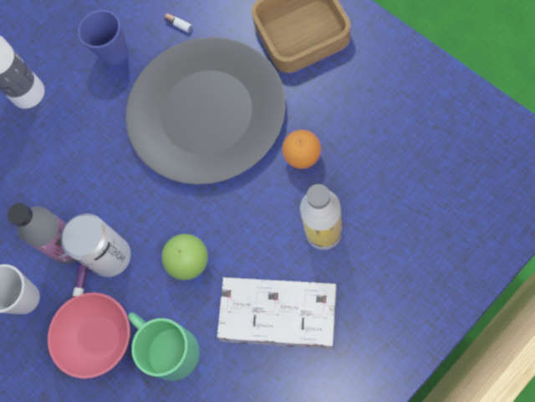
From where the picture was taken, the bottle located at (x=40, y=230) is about 0.97 m away.
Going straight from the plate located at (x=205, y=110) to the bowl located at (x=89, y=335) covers 0.40 m.
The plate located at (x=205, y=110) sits 1.15 m from the camera.
